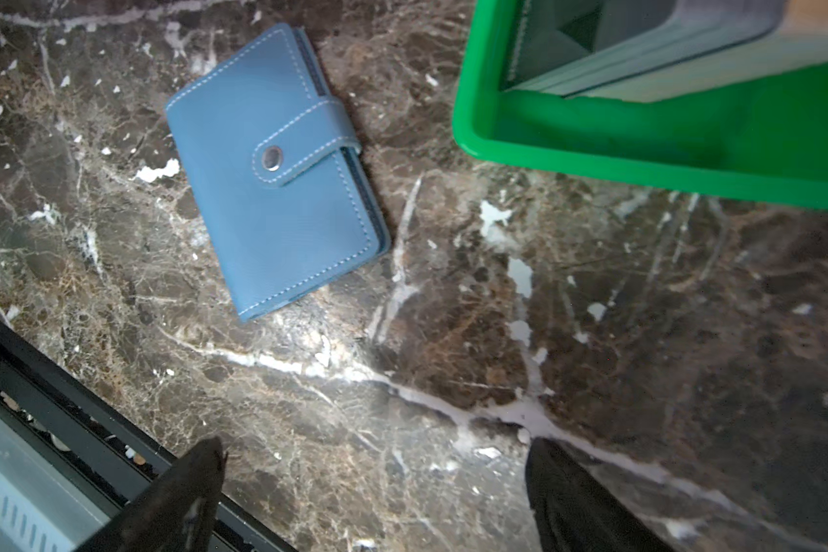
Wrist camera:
In camera coordinates, the green tray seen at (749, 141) has a depth of 10.6 cm.
The sideways and vertical offset from the gripper's axis to the green tray is 12.2 cm right and 7.5 cm up.
Relative to my fingers, the slate-blue card holder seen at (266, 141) is on my left.
